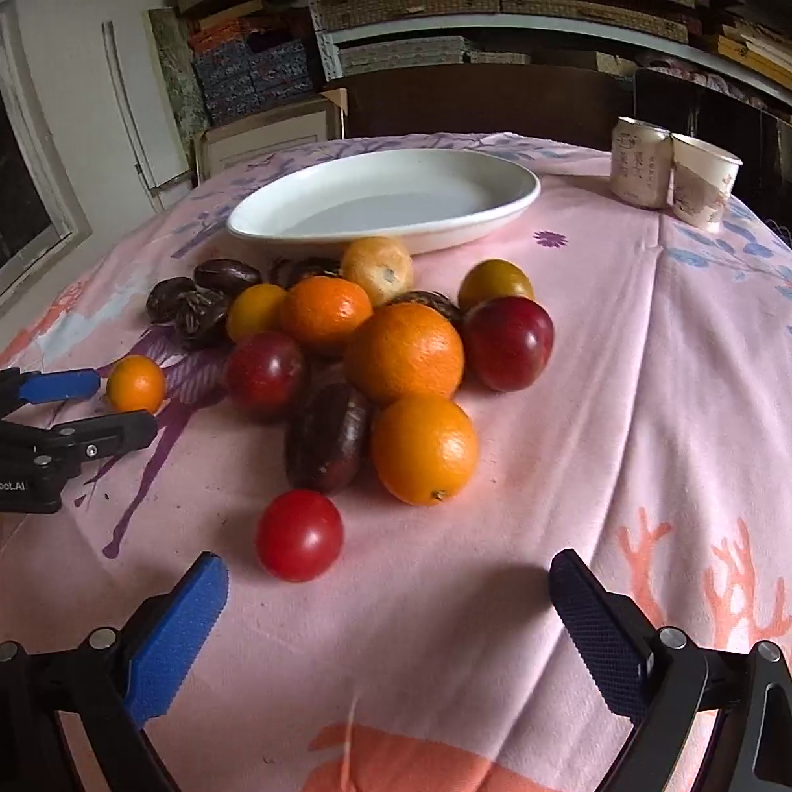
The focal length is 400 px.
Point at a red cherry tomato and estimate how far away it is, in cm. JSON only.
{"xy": [300, 535], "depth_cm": 11.2}
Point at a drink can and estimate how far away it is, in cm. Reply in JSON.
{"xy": [640, 162], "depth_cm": 24.8}
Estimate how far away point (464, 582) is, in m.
0.12
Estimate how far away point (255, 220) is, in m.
0.30
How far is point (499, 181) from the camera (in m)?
0.29
